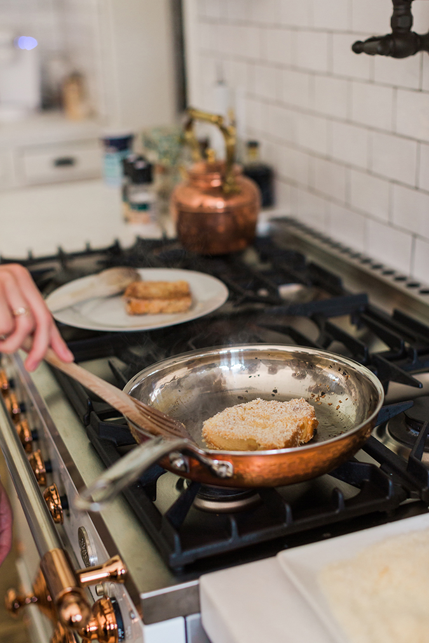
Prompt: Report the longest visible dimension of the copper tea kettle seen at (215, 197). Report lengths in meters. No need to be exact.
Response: Approximately 0.2 m

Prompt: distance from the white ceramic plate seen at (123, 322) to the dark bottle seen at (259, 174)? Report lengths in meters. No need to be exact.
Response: Approximately 0.6 m

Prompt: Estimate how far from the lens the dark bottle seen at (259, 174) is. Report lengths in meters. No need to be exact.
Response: Approximately 1.9 m

